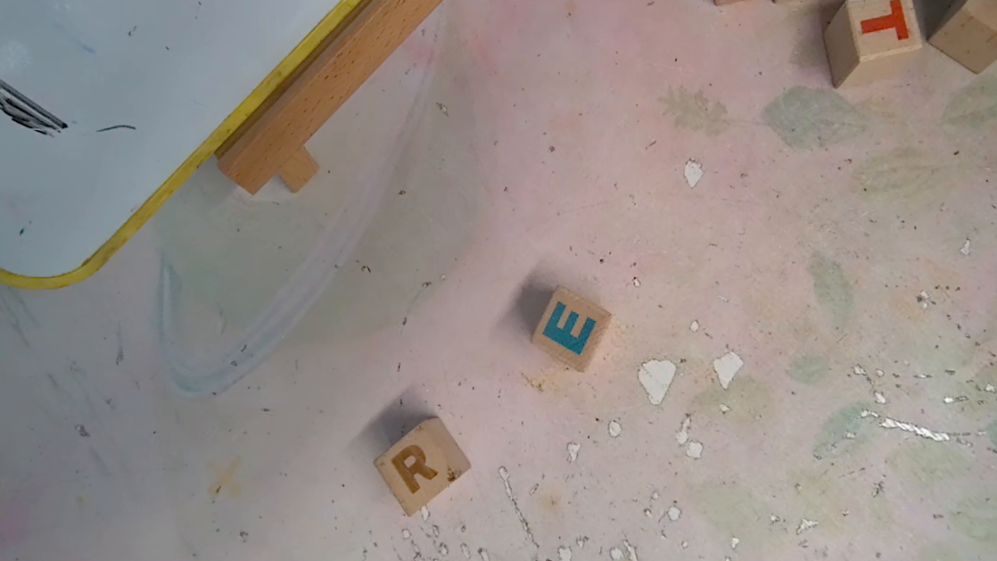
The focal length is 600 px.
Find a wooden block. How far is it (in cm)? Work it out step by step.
Pixel: (424, 462)
Endpoints: (401, 439), (441, 491)
Apparent span = √((441 − 401)² + (491 − 439)²) = 66 px
True span ≈ 2.9 cm
Depth = focal length × true span ÷ apparent span = 600 × 2.9 ÷ 66 = 26.4 cm
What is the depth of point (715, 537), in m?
0.293
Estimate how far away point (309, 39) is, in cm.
26.8
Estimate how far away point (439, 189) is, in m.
0.314
